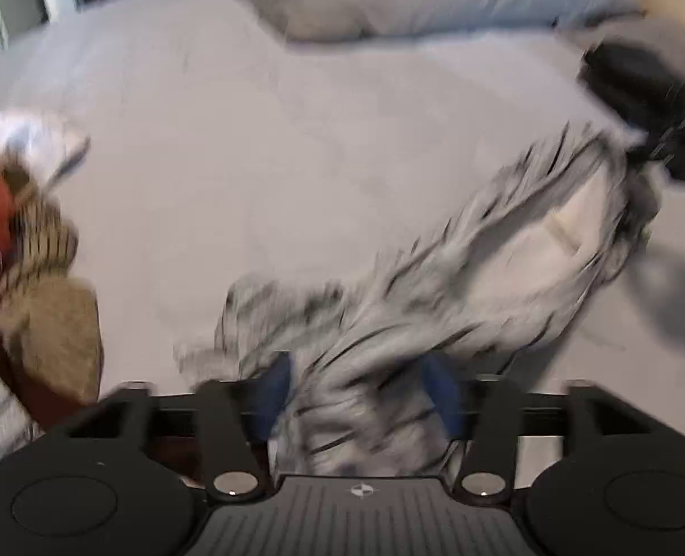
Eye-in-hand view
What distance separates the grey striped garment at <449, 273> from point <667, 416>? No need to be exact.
~25 centimetres
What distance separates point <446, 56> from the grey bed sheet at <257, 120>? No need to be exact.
~37 centimetres
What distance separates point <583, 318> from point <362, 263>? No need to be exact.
~20 centimetres
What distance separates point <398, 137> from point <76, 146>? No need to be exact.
~43 centimetres
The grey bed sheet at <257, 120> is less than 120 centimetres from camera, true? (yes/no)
yes
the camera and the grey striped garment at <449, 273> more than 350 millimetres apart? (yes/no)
no
